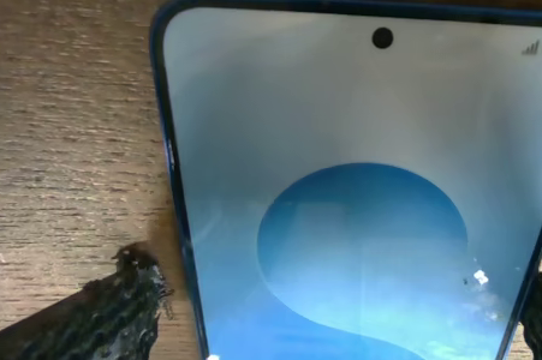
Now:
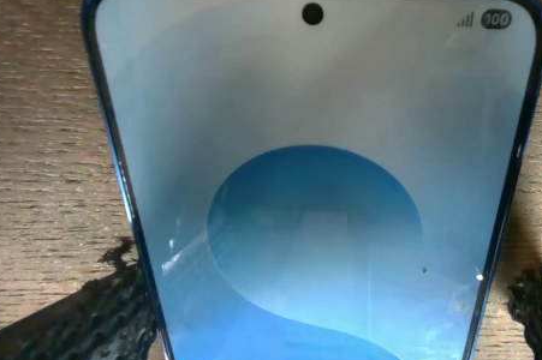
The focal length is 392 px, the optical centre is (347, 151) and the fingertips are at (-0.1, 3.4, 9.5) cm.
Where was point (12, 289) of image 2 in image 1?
[48, 294]
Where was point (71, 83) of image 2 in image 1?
[125, 95]
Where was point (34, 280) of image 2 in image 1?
[71, 285]
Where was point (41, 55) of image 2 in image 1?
[97, 67]
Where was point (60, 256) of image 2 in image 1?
[100, 262]
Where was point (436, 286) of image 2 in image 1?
[474, 296]
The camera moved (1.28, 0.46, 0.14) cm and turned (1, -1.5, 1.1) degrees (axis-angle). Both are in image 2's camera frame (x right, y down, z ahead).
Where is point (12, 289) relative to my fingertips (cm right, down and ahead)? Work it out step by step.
Match in image 1: (48, 294)
Lens distortion: small
Corrected for the turn = (48, 294) rotated by (-1, 1.5, -1.1) degrees = (65, 305)
Parallax in x = 65 - 12 = 53 px
Pixels from centre = 65 - 347 = -282 px
Depth = (focal length · move right - pixels from centre · move ahead) / parallax = (392 · 1.28 - (-282) · 0.14) / 53 = (501.76 - (-39.48)) / 53 = 541.24 / 53 = 10.2 cm
Right of the camera = (x - centre x) · depth / focal length = (12 - 347) · 10.2 / 392 = -8.7 cm
Down from the camera = (y - centre y) · depth / focal length = (289 - 151) · 10.2 / 392 = 3.6 cm
Offset = (right, down, depth) - fingertips = (-8.7, 3.6, 10.2) - (-0.1, 3.4, 9.5) = (-8.6, 0.2, 0.7) cm
If I closed now, would that point be between the fingertips? no
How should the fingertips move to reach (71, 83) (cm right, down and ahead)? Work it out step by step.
Match in image 1: (125, 95)
Lens distortion: small
Corrected for the turn = (125, 95) rotated by (-1, 1.5, -1.1) degrees = (138, 107)
Parallax in x = 138 - 71 = 67 px
Pixels from centre = 138 - 347 = -209 px
Depth = (focal length · move right - pixels from centre · move ahead) / parallax = (392 · 1.28 - (-209) · 0.14) / 67 = (501.76 - (-29.26)) / 67 = 531.02 / 67 = 7.9 cm
Right of the camera = (x - centre x) · depth / focal length = (71 - 347) · 7.9 / 392 = -5.6 cm
Down from the camera = (y - centre y) · depth / focal length = (83 - 151) · 7.9 / 392 = -1.4 cm
Offset = (right, down, depth) - fingertips = (-5.6, -1.4, 7.9) - (-0.1, 3.4, 9.5) = (-5.5, -4.8, -1.6) cm
If I closed now, would that point be between the fingertips? no
